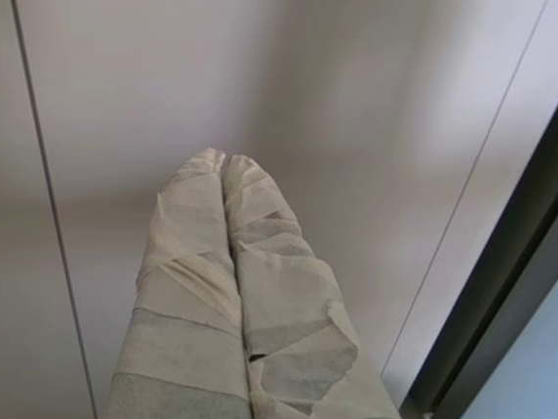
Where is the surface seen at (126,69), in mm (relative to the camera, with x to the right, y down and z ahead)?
(-132, -121, 538)

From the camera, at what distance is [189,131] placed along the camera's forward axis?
608 millimetres

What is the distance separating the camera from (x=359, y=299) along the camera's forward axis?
0.905m

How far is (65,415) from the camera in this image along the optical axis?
3.149 feet

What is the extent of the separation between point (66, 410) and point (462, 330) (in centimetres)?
62.5

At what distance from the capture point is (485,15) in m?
0.608

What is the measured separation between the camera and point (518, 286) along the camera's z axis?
0.889 meters

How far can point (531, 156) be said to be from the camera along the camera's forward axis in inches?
33.32

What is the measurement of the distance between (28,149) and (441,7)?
392mm

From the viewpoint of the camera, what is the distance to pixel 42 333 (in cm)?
78.4

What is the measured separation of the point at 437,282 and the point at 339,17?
48.1 centimetres

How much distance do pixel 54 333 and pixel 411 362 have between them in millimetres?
590

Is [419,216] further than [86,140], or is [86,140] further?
[419,216]

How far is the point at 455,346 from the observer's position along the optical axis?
3.476 ft

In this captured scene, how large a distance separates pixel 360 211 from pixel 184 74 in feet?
0.972

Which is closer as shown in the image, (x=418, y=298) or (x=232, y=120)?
(x=232, y=120)

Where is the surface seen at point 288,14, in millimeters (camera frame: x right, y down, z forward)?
(6, -165, 546)

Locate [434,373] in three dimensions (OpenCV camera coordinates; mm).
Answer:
(257, 277, 1136)

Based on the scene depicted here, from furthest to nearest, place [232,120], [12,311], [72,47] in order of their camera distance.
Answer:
[12,311] → [232,120] → [72,47]

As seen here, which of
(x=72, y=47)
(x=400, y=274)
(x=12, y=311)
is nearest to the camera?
(x=72, y=47)

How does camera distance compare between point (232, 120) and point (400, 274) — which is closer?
point (232, 120)

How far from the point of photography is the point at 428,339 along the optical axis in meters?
1.045

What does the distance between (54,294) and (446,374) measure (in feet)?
2.193
